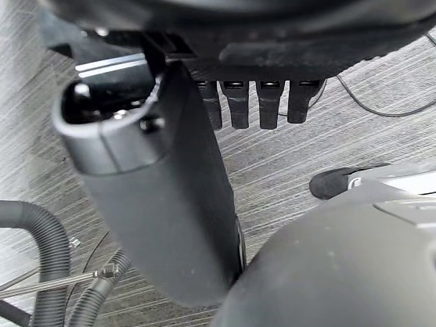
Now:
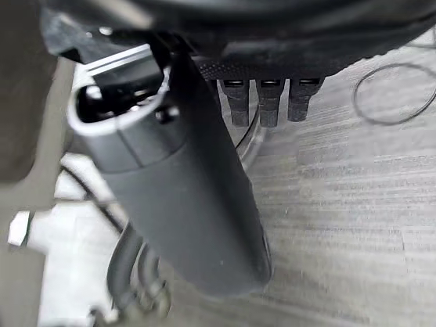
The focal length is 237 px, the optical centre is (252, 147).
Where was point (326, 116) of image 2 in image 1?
hidden
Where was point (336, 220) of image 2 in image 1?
[276, 217]
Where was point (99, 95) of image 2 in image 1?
on the gripper
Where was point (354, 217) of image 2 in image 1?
[290, 208]
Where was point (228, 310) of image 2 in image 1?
out of view
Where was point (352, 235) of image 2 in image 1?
hidden
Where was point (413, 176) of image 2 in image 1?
[328, 156]
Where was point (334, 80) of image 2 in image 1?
hidden
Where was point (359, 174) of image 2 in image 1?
[284, 167]
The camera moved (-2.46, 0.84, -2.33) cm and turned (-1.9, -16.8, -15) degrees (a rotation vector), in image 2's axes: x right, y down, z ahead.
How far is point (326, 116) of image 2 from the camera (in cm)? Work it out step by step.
Same point in image 1: hidden, so can't triangulate
Depth ≈ 67.7 cm
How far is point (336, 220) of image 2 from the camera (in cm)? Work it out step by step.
Same point in image 1: (276, 217)
Lens distortion: small
Corrected for the turn = (276, 217) rotated by (1.9, 16.8, 15) degrees = (329, 226)
Parallax in x = 329 - 336 = -7 px, too small to triangulate
Depth ≈ 61.5 cm
